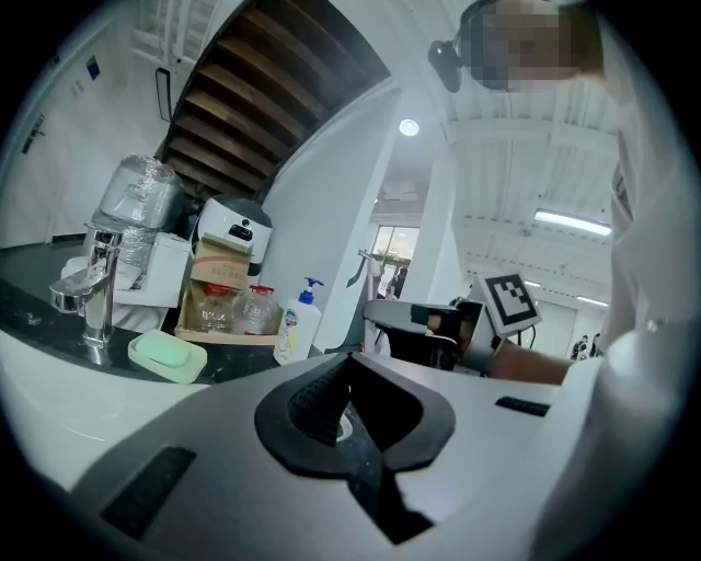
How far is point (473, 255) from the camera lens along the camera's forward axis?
344.9 cm

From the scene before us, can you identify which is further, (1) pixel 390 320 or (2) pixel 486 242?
(2) pixel 486 242

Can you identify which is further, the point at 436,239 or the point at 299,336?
the point at 436,239

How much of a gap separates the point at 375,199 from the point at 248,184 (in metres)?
1.564

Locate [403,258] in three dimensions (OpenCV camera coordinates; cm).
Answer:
(174.9, -60.7, 512.6)

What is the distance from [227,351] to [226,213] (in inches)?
38.29

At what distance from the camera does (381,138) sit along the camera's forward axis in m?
0.842

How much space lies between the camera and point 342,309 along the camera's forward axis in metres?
1.188

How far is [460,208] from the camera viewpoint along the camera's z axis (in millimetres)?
2299

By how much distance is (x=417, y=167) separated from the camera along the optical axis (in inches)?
111.52

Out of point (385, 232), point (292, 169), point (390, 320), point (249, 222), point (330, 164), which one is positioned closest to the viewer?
point (390, 320)

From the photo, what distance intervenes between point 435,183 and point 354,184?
108.0cm

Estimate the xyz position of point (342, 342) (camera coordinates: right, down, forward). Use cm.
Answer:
(-5.3, 51.2, 123.4)

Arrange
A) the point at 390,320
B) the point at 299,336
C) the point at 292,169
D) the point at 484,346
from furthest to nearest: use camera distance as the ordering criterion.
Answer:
the point at 292,169, the point at 299,336, the point at 390,320, the point at 484,346

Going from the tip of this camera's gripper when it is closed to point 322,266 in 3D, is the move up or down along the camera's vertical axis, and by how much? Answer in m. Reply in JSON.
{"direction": "up", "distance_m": 0.107}

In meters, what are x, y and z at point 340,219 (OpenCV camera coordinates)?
(-0.049, -0.313, 0.871)

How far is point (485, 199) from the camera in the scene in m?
1.851

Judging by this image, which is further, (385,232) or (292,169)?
(385,232)

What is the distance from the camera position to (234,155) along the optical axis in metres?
1.194

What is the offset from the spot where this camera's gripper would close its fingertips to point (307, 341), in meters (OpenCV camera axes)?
(-0.096, 0.082, 0.218)

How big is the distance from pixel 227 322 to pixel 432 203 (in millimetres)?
1827

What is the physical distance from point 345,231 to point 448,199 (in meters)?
1.163

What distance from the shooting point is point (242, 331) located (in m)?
0.783

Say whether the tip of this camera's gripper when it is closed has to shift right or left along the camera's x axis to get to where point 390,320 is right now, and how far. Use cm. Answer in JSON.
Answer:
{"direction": "right", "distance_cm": 3.4}

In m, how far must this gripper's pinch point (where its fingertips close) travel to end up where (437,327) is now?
0.085

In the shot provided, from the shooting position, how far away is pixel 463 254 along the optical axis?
363.1cm

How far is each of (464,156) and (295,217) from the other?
1.990 m
